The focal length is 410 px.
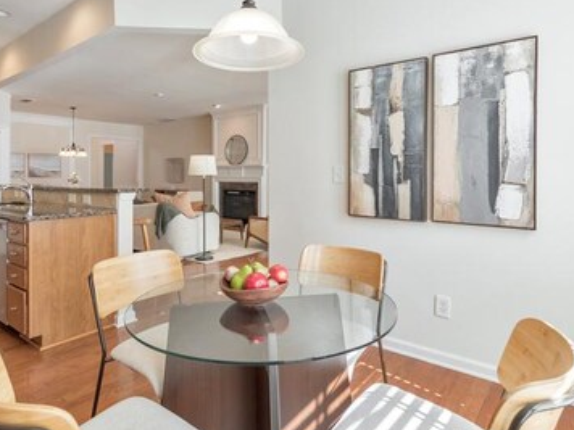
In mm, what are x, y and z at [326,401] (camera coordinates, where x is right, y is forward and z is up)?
(142, 1608, -681)

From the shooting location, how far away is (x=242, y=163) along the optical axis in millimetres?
8153

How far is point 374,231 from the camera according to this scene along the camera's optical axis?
2769 millimetres

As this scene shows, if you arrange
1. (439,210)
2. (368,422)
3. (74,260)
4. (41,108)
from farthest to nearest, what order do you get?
1. (41,108)
2. (74,260)
3. (439,210)
4. (368,422)

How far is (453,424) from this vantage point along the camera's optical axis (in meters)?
1.30

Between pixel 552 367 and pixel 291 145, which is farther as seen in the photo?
pixel 291 145

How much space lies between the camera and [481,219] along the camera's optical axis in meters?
2.32

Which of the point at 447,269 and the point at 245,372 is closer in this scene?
the point at 245,372

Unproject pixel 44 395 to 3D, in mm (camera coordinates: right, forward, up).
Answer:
(-1316, 2275, -958)

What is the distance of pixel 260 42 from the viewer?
5.87ft

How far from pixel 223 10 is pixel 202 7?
156 mm

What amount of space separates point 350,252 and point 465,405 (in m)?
0.93

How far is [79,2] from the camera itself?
3192 mm

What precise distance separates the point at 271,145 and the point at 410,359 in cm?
178

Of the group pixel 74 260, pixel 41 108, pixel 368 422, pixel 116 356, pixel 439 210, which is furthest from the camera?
pixel 41 108

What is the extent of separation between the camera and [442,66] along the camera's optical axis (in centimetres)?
233

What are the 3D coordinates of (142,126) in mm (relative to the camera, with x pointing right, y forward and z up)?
(-3848, 10537, 2403)

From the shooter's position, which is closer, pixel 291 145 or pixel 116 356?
pixel 116 356

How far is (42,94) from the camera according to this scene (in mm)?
6227

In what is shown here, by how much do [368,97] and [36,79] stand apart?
472cm

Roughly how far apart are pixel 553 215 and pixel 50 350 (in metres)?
3.18

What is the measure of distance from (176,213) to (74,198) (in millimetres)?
1743

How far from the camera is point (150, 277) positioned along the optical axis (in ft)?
6.78
